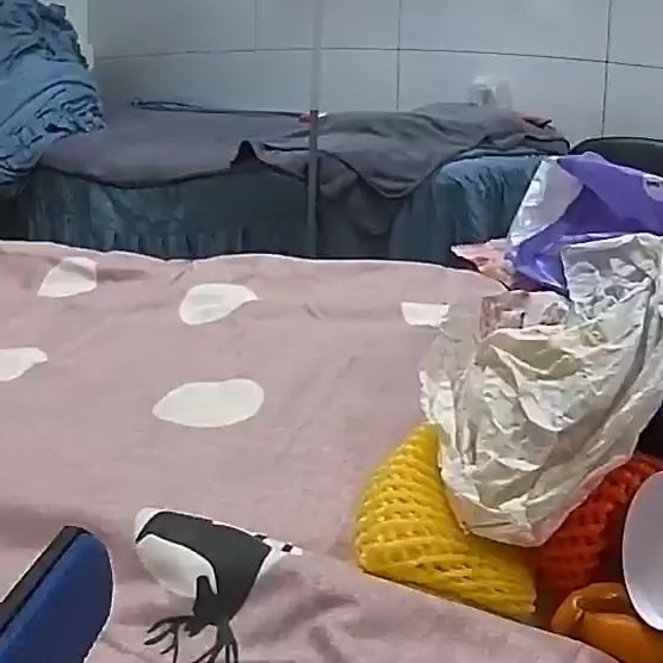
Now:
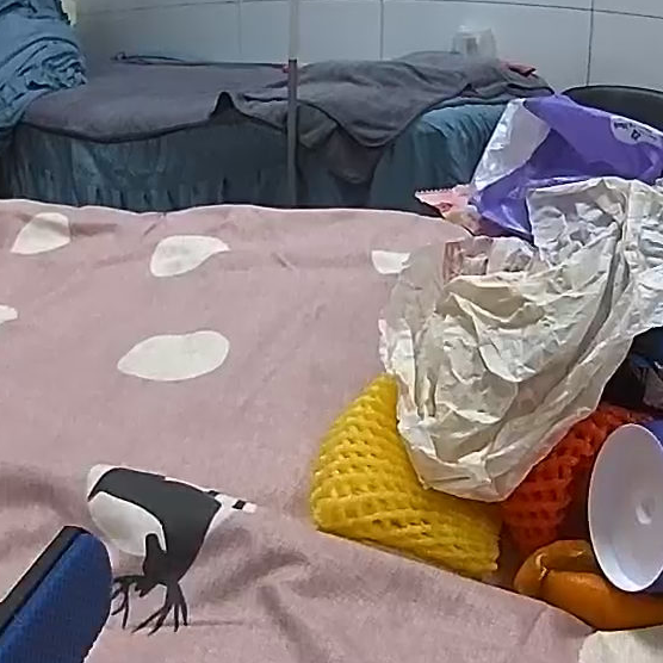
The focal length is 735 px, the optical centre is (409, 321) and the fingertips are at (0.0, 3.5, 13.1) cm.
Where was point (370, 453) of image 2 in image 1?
[413, 500]
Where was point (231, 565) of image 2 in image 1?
[282, 607]
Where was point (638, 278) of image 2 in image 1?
out of view
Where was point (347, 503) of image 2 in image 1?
[393, 548]
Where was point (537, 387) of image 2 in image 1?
[574, 436]
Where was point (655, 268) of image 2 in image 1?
out of view
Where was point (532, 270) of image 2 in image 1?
[568, 323]
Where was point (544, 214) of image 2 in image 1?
[579, 269]
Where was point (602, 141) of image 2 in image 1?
[634, 199]
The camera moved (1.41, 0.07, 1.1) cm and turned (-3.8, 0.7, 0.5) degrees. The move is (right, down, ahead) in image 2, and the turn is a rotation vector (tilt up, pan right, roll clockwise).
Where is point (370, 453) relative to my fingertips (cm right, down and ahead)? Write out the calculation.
Match in image 1: (413, 500)
Lens distortion: small
With the camera's turn undone = (413, 500) rotated by (3.8, -0.7, -0.5) degrees = (405, 449)
Parallax in x = 405 - 370 = 35 px
Pixels from centre = 405 - 409 = -4 px
Depth = (focal length · move right - pixels from centre · move ahead) / parallax = (735 · 1.41 - (-4) · 1.1) / 35 = (1036.35 - (-4.4)) / 35 = 1040.75 / 35 = 29.7 cm
Right of the camera = (x - centre x) · depth / focal length = (370 - 409) · 29.7 / 735 = -1.6 cm
Down from the camera = (y - centre y) · depth / focal length = (453 - 321) · 29.7 / 735 = 5.3 cm
From the fingertips = (right, down, depth) - fingertips = (-1.6, 5.3, 29.7) - (0.0, 3.5, 13.1) = (-1.6, 1.8, 16.6) cm
Is that point where the fingertips would close? no
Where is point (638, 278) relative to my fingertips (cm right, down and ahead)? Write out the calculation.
Match in image 1: out of view, so can't triangulate
Depth by eye ≈ 27.1 cm
Right of the camera ≈ 8.8 cm
Down from the camera ≈ -1.6 cm
From the fingertips = (right, down, depth) - fingertips = (8.8, -1.6, 27.1) - (0.0, 3.5, 13.1) = (8.8, -5.1, 14.0) cm
Is that point where the fingertips would close? no
